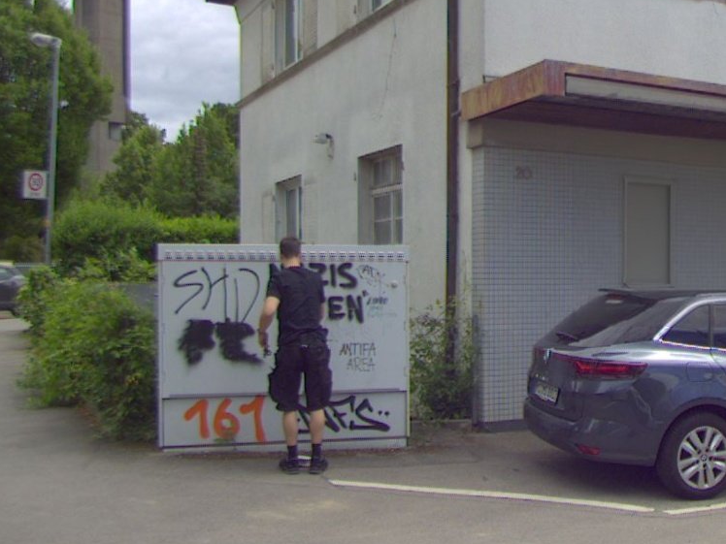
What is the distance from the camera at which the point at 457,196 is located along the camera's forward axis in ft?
30.7

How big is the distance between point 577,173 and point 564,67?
1.78 m

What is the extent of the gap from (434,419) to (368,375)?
113 centimetres

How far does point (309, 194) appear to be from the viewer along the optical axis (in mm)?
13790

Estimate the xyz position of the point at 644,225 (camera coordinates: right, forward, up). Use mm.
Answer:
(2908, 9608, 468)

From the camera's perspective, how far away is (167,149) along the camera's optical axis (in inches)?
2392

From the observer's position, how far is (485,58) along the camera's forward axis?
29.5ft

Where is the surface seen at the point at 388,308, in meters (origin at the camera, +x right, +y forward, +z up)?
(0.23, 8.27, -0.30)

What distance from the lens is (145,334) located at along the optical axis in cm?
892

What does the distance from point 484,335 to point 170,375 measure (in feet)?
9.03

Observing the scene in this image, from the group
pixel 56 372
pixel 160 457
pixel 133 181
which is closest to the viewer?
pixel 160 457

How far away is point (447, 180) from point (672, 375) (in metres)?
3.58

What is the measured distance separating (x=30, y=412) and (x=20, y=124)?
25.9 meters

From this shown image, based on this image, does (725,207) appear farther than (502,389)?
Yes

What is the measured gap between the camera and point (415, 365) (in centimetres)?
907

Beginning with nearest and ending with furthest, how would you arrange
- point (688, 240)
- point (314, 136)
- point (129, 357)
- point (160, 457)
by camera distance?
1. point (160, 457)
2. point (129, 357)
3. point (688, 240)
4. point (314, 136)

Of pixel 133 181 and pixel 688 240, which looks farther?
pixel 133 181

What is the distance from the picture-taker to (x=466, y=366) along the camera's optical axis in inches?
354

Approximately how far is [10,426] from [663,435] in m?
6.34

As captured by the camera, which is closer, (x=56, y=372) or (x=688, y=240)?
(x=688, y=240)

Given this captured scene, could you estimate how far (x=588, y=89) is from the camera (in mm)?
7834

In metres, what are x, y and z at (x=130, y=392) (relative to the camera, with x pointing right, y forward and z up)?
(-1.98, 9.10, -1.02)

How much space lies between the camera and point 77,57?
3596 centimetres
